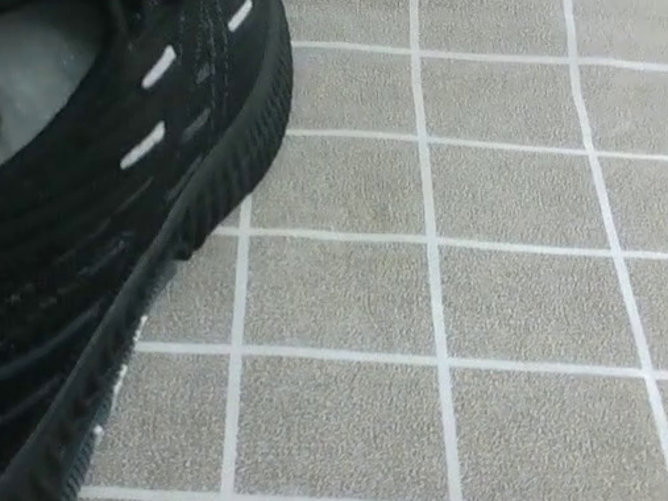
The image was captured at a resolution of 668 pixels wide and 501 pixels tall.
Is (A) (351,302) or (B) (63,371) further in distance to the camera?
(A) (351,302)

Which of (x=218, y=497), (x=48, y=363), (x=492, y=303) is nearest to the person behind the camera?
(x=48, y=363)

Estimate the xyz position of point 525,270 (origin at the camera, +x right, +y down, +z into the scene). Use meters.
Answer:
(0.047, 0.005, 0.297)

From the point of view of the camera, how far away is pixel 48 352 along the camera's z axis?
0.208 meters

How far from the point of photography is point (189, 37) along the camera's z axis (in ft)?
0.867

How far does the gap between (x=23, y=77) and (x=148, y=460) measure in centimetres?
8.3

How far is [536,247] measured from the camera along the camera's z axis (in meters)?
0.303

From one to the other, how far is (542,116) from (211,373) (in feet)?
0.432

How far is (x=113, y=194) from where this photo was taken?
0.225 metres

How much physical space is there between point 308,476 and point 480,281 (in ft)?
0.236

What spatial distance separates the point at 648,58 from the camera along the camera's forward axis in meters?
0.365

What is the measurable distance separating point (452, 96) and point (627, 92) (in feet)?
0.172

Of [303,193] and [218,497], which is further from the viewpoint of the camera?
[303,193]

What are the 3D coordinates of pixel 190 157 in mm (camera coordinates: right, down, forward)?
(-31, -20, 260)

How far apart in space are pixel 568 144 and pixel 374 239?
2.71 inches

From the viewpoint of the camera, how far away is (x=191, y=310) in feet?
0.917

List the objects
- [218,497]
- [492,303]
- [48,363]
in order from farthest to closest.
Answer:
[492,303] > [218,497] > [48,363]

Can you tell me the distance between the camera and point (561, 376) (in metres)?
0.274

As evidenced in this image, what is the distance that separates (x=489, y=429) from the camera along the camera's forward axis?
0.859ft

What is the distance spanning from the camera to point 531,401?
0.879ft

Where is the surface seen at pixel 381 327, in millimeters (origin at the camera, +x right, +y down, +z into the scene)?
(11, 18, 280)

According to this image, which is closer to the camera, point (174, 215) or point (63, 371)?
point (63, 371)
